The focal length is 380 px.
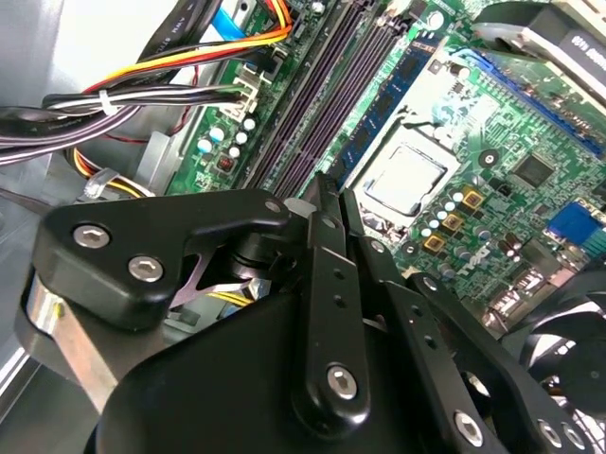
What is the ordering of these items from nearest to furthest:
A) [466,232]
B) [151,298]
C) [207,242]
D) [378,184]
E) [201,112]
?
[151,298] → [207,242] → [201,112] → [378,184] → [466,232]

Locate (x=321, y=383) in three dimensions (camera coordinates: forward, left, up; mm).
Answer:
(61, -3, -26)

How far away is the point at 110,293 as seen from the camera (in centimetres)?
6.6

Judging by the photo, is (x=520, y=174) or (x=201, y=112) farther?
(x=520, y=174)

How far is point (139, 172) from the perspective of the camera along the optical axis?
22.4 cm

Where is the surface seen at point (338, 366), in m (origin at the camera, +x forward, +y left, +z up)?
(0.067, -0.007, -0.025)

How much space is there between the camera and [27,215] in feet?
0.530

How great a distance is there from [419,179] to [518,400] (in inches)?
6.08

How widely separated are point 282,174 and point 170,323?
16.0 centimetres

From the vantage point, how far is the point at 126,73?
0.144m

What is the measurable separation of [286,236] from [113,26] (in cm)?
16.8

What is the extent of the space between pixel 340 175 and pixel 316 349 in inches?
4.34

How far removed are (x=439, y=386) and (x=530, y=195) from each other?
8.16 inches

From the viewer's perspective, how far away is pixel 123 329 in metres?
0.070

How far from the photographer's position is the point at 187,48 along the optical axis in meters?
0.141

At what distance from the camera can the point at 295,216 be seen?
0.126m

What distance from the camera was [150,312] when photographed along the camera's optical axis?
0.227 ft

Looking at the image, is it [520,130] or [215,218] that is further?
[520,130]

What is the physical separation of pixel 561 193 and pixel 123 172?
0.275 meters

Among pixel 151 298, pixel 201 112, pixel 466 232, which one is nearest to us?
pixel 151 298

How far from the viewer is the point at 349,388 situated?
0.208ft

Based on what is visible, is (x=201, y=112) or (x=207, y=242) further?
(x=201, y=112)

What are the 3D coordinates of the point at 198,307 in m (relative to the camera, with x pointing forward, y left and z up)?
(0.288, 0.080, -0.064)
